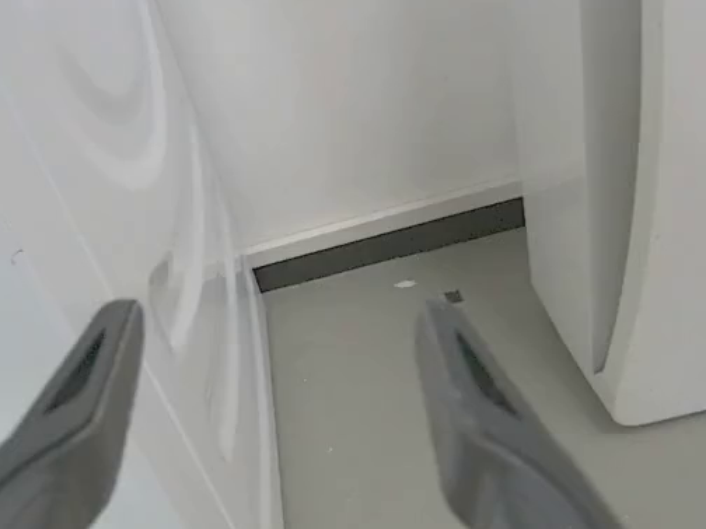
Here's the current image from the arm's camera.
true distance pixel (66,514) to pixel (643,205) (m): 0.46
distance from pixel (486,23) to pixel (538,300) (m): 0.30
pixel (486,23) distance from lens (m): 0.74
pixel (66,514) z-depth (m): 0.07
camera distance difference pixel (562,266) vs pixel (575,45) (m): 0.17
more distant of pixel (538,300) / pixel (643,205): pixel (538,300)
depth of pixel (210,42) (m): 0.71
